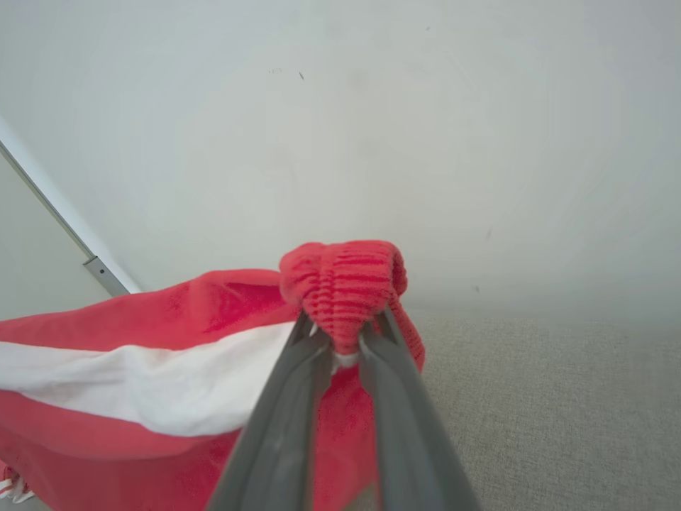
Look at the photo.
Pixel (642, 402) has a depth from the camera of 0.208 meters.
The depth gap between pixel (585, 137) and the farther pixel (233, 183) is 0.294 meters.
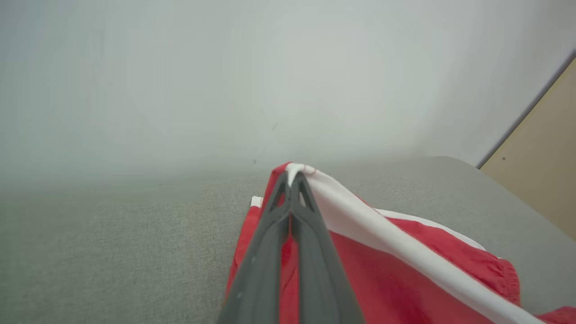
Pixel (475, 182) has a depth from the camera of 0.440 meters.
